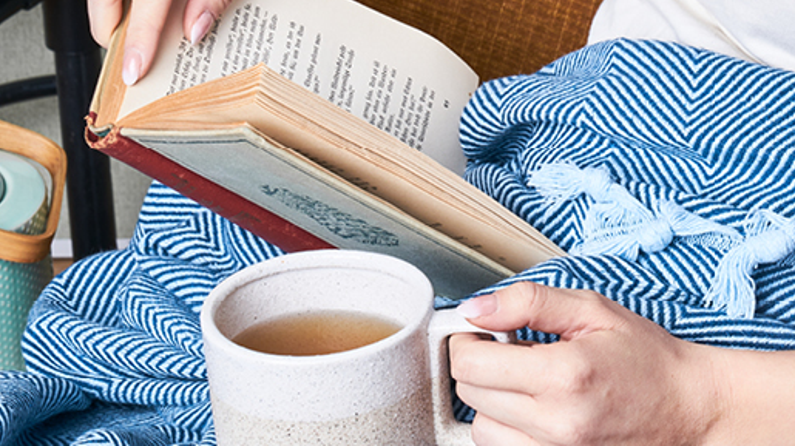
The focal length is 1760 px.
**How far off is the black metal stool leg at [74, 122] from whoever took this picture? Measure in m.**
Approx. 1.128m

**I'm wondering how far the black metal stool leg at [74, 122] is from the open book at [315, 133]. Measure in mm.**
Approx. 544mm

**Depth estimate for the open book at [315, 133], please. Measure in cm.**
Approx. 64.4cm

